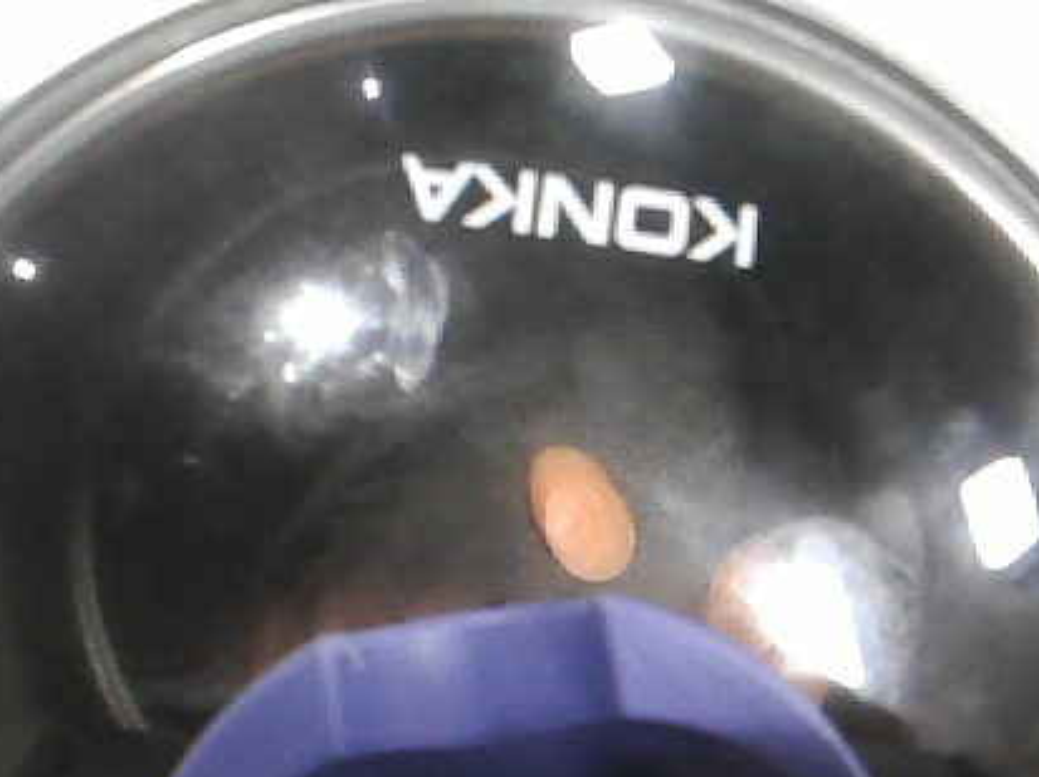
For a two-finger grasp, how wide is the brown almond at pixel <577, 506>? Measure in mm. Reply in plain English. About 13mm, judging by the image.
